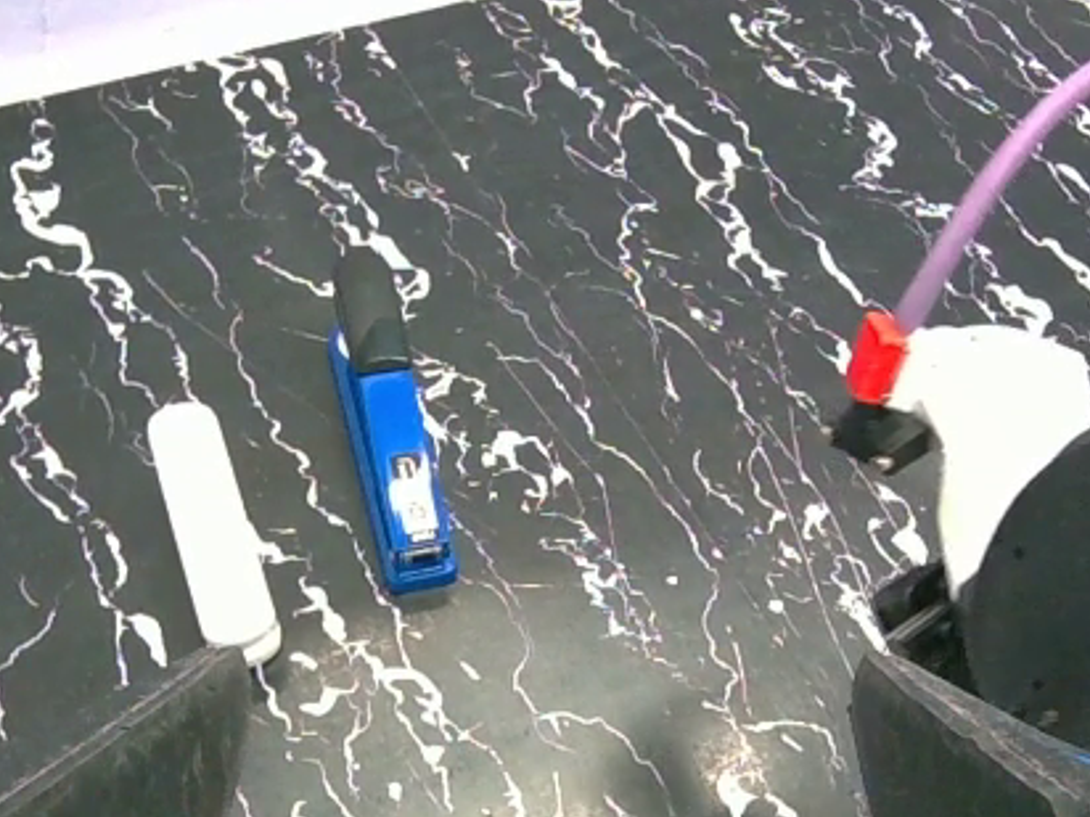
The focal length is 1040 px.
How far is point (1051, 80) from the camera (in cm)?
70.2
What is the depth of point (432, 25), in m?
0.644
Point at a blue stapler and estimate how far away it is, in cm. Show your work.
Location: (390, 442)
Endpoints: (347, 253), (424, 588)
Span in the image = sqrt((424 - 347)^2 + (588 - 253)^2) = 344 px
Physical span: about 15.8 cm
Distance = focal length * physical span / span in the image = 1040 * 15.8 / 344 = 47.8 cm
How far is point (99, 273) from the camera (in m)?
0.519
